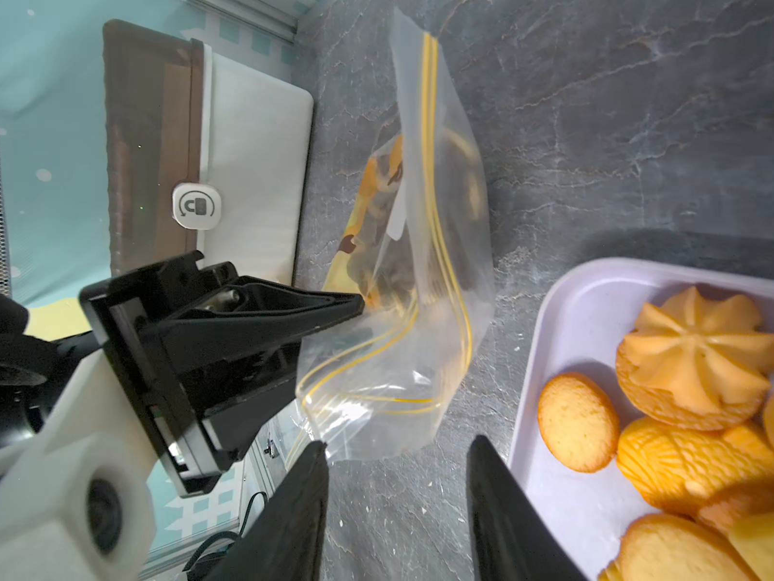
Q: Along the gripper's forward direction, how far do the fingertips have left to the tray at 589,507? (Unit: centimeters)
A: Something like 3.6 centimeters.
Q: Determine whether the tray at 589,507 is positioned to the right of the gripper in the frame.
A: yes
